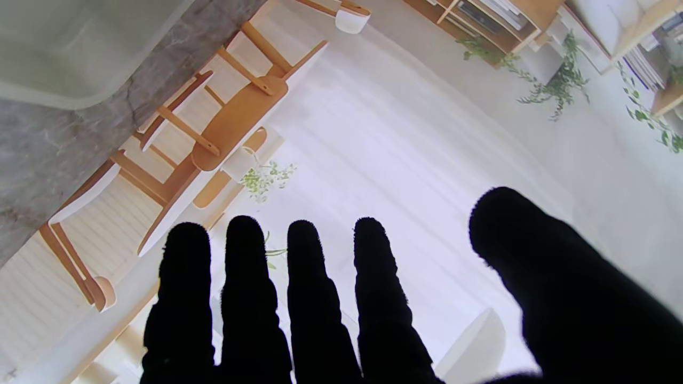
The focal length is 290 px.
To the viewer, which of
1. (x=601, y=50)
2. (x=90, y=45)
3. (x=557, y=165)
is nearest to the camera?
(x=90, y=45)

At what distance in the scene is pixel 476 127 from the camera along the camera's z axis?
0.42 meters

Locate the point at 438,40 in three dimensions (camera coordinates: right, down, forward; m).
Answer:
(0.160, -0.235, 0.443)

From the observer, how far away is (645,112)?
1.649 ft

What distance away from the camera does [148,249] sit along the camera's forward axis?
0.41 meters

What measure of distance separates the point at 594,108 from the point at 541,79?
0.355 feet

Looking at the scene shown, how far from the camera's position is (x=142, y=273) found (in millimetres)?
402

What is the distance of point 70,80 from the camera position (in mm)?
222

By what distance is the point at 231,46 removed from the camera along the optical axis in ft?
1.46

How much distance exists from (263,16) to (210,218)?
322 mm

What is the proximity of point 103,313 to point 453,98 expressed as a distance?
0.58 m

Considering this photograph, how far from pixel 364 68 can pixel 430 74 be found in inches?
3.87

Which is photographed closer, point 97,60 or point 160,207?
point 97,60

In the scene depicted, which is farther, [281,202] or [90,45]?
[281,202]

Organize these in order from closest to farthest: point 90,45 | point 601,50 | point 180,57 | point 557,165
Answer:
point 90,45 → point 180,57 → point 557,165 → point 601,50

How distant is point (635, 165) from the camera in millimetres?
461

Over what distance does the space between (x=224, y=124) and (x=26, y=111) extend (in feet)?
0.68

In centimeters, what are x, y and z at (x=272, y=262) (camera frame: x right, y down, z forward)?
(-8.3, 9.3, 39.4)

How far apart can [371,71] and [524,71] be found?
234 mm

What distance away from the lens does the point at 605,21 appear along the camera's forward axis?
0.51m

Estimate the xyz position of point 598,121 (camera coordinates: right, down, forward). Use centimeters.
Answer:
(42.3, -11.6, 45.9)

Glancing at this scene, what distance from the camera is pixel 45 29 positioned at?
0.665 feet

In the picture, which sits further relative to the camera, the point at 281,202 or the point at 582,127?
the point at 582,127
